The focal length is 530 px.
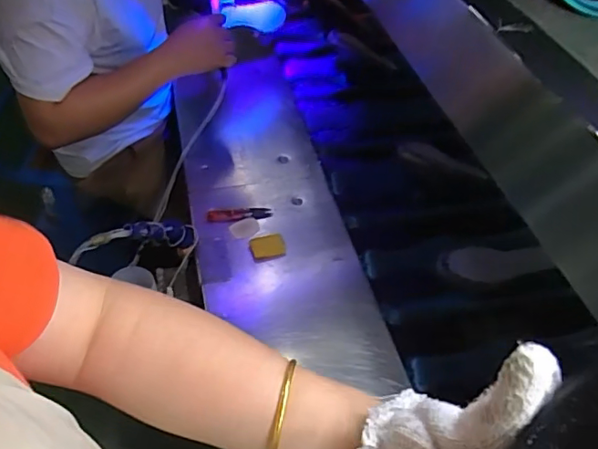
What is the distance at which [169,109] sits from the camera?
114.1 cm

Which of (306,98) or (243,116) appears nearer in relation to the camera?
(243,116)

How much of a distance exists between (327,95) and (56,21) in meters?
0.621

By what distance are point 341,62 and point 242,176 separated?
47.6 centimetres

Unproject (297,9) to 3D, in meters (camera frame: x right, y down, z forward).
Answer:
(-0.009, -0.571, 1.416)

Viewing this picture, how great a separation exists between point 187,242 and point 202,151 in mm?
226

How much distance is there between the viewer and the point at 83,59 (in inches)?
32.19

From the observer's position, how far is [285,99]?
1.120 m

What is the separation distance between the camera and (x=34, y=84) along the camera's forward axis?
78.5cm

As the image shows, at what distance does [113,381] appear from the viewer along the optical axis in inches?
12.88

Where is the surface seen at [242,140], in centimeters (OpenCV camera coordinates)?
(-11.2, -16.4, 102.7)

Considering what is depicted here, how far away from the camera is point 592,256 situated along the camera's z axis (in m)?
0.379

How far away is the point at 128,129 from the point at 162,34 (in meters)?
0.202

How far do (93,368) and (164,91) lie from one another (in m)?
0.875

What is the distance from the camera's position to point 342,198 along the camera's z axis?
0.981 m

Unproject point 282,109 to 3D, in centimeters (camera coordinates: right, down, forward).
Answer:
(-3.8, -23.3, 107.3)

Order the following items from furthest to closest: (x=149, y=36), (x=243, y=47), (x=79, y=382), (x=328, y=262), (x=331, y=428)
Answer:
(x=243, y=47) > (x=149, y=36) > (x=328, y=262) > (x=79, y=382) > (x=331, y=428)

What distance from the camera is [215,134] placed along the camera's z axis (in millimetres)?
996

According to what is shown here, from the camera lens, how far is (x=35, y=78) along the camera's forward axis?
780 millimetres

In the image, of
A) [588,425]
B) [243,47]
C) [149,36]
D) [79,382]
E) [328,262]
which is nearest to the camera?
[588,425]

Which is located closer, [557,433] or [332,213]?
[557,433]

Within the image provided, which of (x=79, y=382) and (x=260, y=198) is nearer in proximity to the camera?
(x=79, y=382)

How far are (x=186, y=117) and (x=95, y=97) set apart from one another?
22.7cm
